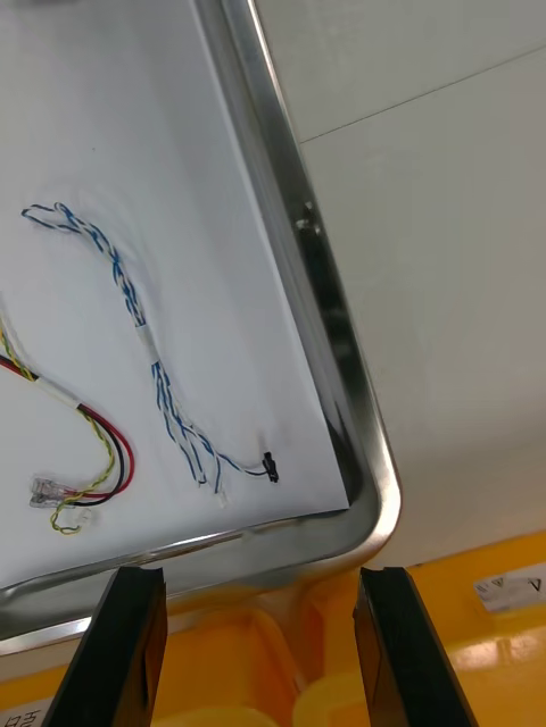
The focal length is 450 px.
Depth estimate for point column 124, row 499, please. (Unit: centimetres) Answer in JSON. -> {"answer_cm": 23.7}
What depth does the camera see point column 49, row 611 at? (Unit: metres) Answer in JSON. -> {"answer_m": 0.233}
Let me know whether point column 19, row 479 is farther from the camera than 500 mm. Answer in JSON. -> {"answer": false}
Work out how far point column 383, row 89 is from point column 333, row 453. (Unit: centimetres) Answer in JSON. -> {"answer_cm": 16.4}
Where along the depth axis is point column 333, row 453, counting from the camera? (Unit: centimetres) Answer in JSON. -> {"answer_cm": 22.1}
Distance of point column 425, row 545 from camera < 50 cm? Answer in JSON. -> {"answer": true}
